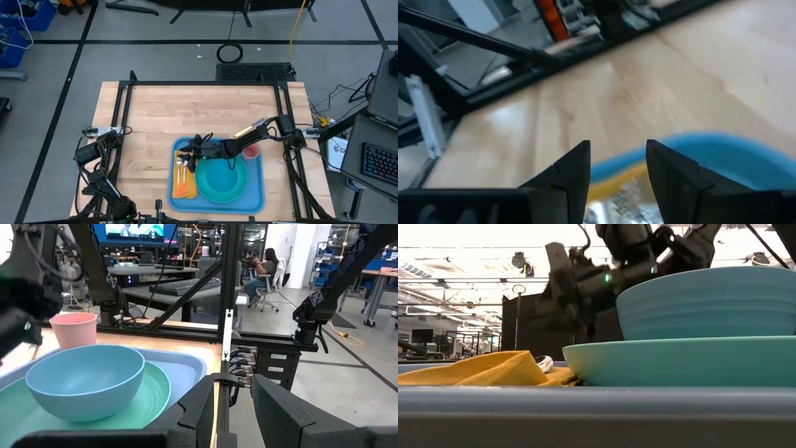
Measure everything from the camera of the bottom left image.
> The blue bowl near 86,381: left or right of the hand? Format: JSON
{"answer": "left"}
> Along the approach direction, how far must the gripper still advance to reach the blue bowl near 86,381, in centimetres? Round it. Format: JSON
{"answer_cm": 21}
